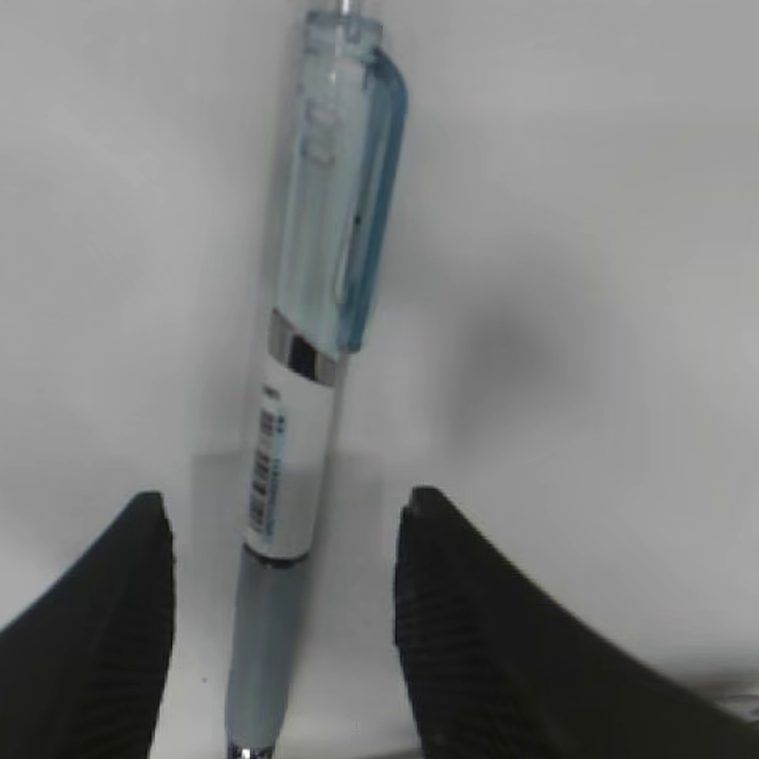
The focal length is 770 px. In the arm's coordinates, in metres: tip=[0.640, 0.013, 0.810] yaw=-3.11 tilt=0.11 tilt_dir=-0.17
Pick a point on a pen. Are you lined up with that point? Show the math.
Pen: at (309, 364)
Spot straight below the gripper: (283, 491)
Gap right in the picture ≈ 0.004 m
Gap up in the picture ≈ 0.022 m
Picture right, in the arm's axes = (cos(yaw), sin(yaw)) = (cos(-3.11), sin(-3.11)) = (-1.000, -0.032)
Picture up, in the arm's axes = (-sin(yaw), cos(yaw)) = (0.032, -1.000)
Move = gap right × picture right + gap up × picture up = 0.004 × (-1.000, -0.032) + 0.022 × (0.032, -1.000) = (-0.003, -0.022) m
Goal = tip + move = (0.640, 0.013) + (-0.003, -0.022) = (0.637, -0.009) m
Length of the move = √((-0.003)² + (-0.022)²) = 0.022 m
Lined up (within 0.02 m)? 0.022 ≥ 0.02, so no
